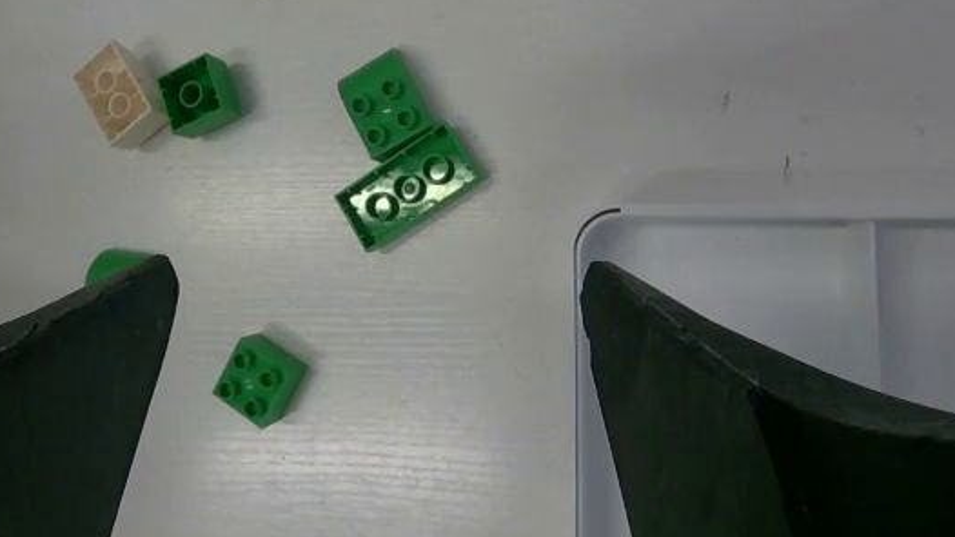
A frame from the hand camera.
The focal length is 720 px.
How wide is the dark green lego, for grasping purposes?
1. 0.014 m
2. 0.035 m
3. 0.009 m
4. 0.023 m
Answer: 2
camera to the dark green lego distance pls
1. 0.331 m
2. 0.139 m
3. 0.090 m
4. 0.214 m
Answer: 1
